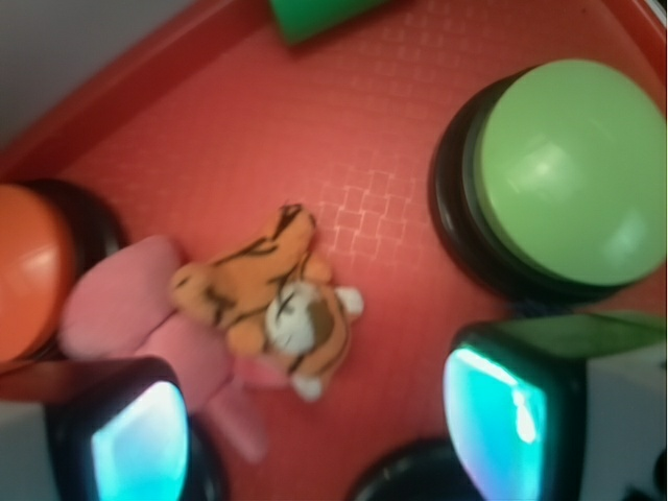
Where in the image can you see the plush tiger? Don't guess: give "n/a" if it isn't shown.
=> (275,310)
